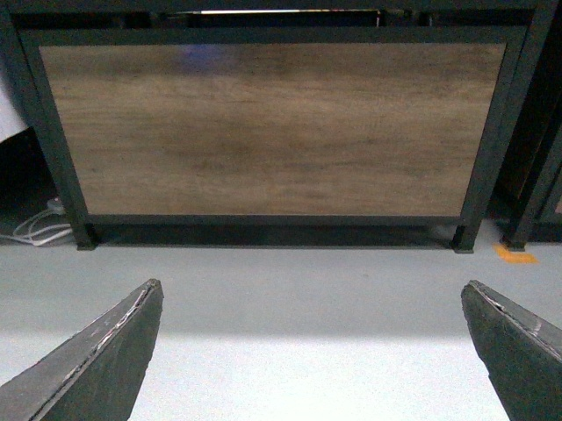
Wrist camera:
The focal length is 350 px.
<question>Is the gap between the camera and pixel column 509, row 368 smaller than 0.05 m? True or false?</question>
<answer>false</answer>
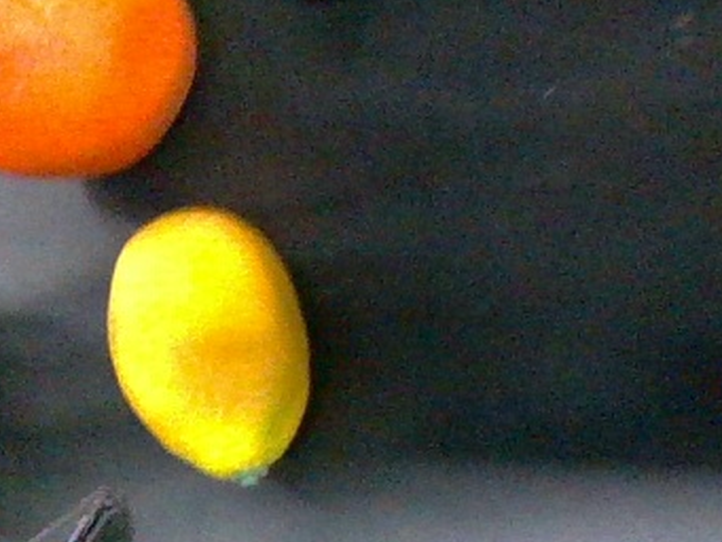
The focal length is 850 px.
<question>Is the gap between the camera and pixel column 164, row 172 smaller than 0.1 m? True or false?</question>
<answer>false</answer>
